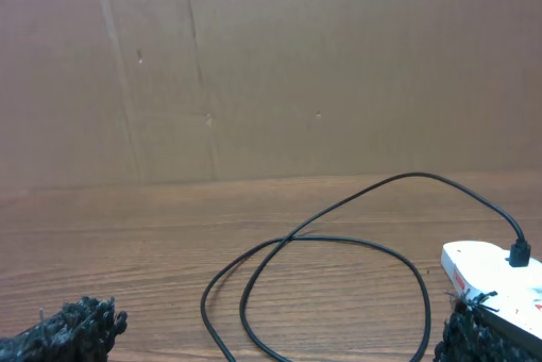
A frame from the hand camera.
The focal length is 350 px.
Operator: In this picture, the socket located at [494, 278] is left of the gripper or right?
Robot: right
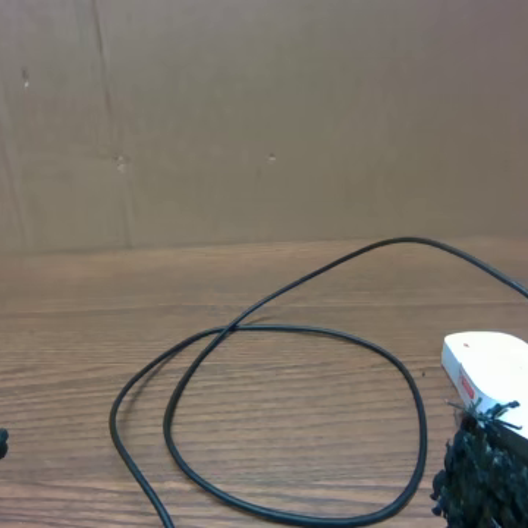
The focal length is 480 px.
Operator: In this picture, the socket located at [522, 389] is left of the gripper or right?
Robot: right
